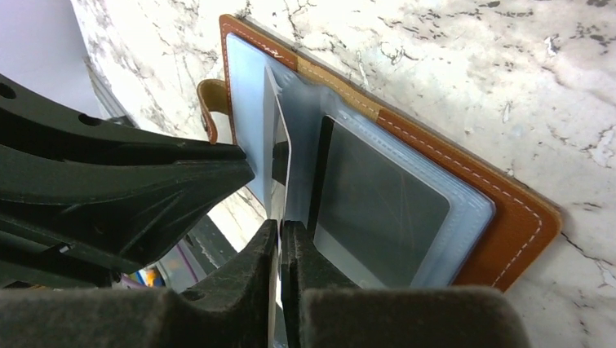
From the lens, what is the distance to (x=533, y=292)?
0.324 ft

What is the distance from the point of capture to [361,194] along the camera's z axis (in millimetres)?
127

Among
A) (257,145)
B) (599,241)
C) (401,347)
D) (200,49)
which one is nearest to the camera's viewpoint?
(401,347)

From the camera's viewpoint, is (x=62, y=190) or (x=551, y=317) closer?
(x=551, y=317)

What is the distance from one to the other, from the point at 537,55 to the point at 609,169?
2.8cm

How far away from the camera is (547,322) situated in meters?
0.098

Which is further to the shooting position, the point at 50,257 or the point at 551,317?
the point at 50,257

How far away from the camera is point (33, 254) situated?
0.146 m

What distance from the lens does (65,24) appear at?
1.795 feet

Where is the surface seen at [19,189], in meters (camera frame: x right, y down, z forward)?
(-0.099, 0.005, 0.118)

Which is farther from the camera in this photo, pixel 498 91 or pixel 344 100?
pixel 344 100

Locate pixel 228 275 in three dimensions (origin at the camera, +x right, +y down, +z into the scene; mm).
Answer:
(-19, 25, 85)

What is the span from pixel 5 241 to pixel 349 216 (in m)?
0.135

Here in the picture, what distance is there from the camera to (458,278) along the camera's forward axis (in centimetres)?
11.0

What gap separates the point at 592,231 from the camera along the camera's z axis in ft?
0.268

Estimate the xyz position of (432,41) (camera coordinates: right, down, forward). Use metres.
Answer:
(0.033, -0.036, 0.096)

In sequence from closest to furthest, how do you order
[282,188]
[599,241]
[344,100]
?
[599,241], [344,100], [282,188]

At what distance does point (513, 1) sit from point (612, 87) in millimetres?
27

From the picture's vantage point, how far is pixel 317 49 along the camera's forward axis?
0.434ft

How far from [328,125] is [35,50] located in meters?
0.622

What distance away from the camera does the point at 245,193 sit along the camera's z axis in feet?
0.791

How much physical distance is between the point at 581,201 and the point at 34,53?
69.9 centimetres

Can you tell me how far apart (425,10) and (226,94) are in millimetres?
125
